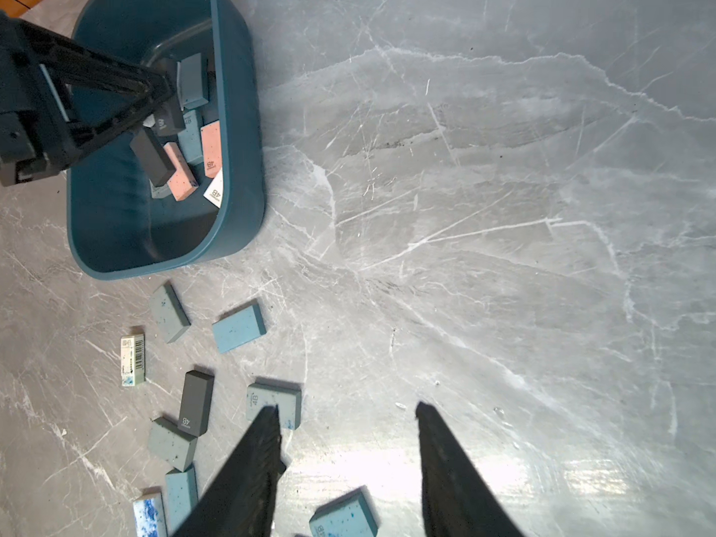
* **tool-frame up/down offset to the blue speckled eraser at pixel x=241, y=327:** 3.9 inches down
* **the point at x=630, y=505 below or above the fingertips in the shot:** below
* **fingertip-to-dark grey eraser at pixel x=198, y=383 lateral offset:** 5.1 inches left
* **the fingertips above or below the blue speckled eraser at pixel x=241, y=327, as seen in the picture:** below
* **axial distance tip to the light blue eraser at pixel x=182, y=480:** 4.0 inches
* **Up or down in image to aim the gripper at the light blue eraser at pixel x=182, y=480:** down
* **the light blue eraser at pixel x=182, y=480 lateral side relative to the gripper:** left
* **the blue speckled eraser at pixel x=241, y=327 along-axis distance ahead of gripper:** 6.0 inches
